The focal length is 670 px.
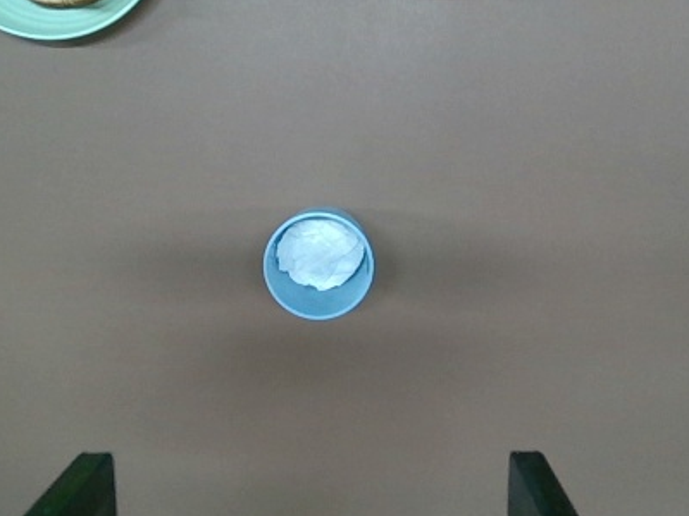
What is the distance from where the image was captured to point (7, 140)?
22.02 inches

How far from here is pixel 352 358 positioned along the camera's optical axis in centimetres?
60.4

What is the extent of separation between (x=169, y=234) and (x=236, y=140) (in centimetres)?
10.1

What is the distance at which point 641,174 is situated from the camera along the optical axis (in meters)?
0.562

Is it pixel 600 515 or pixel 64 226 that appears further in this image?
pixel 600 515

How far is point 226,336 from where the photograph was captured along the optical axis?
1.968 ft

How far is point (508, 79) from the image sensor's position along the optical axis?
544mm

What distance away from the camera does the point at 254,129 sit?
557mm

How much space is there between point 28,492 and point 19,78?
379mm

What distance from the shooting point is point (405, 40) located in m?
0.538

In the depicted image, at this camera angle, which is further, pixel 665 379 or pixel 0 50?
pixel 665 379

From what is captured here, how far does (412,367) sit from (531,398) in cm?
11.3

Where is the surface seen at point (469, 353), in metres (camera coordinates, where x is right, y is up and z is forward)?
(0.112, -0.085, 0.602)

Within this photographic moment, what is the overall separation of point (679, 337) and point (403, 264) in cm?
25.8

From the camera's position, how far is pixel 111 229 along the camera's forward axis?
57.7cm

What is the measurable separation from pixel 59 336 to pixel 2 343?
0.170 ft

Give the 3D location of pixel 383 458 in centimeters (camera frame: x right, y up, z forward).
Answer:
(3.6, -18.4, 62.6)

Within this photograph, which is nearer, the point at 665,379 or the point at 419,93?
the point at 419,93

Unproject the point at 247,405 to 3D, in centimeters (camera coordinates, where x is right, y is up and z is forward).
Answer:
(-8.8, -13.2, 61.5)

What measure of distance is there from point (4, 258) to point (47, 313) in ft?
0.198

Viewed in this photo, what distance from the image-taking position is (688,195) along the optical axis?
1.855 feet
